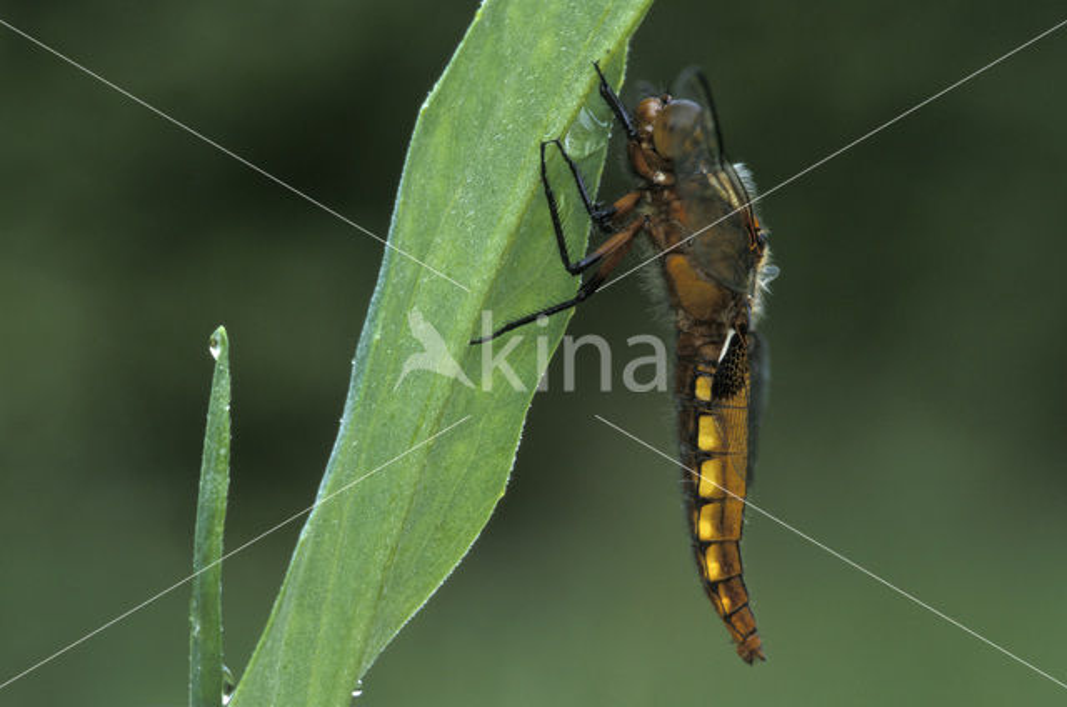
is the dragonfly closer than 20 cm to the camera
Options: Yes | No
Yes
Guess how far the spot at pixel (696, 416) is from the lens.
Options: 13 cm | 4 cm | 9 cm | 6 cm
13 cm
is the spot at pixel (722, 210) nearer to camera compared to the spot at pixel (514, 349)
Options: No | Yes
No
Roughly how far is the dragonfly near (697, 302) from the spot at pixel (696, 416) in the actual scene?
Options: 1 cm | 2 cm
1 cm
